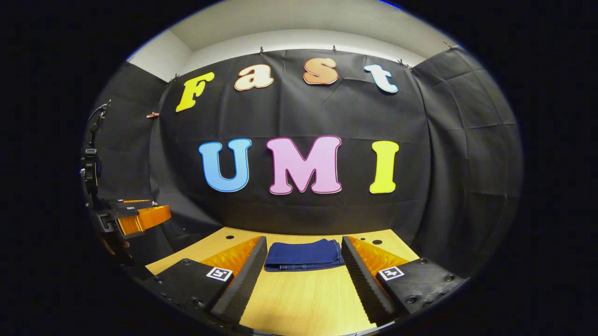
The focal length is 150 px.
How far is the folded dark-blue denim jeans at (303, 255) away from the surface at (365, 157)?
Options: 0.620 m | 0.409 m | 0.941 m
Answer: 0.620 m
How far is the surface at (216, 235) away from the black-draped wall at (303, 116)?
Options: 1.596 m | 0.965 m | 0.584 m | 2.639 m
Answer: 0.965 m
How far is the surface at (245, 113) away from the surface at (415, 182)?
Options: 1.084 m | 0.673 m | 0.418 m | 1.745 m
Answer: 1.084 m
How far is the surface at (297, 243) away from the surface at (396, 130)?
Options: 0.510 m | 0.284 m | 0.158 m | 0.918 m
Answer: 0.918 m
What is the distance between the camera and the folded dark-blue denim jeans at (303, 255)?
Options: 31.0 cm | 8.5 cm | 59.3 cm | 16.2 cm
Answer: 59.3 cm
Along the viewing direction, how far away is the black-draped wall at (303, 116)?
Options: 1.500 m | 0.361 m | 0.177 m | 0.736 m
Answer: 0.736 m
